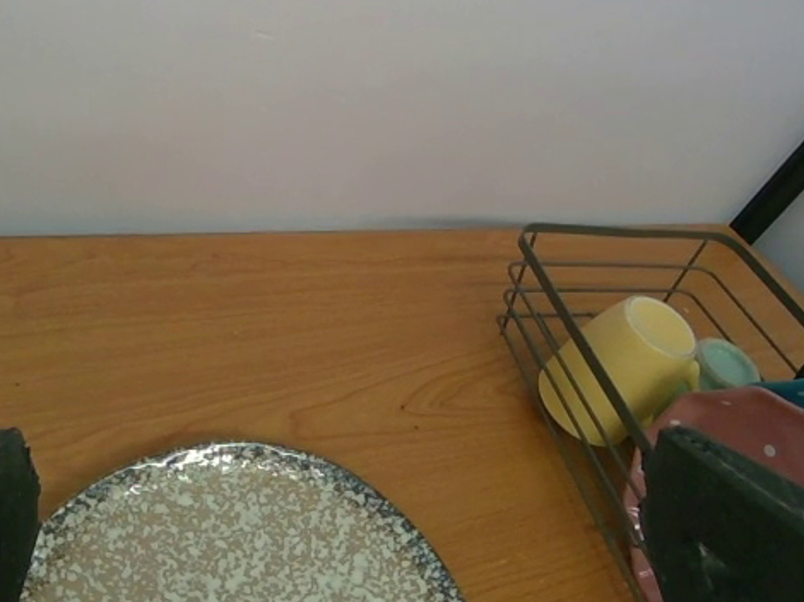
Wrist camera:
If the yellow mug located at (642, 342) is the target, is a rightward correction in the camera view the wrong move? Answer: no
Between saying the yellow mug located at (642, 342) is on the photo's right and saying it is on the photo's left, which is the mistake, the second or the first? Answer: the second
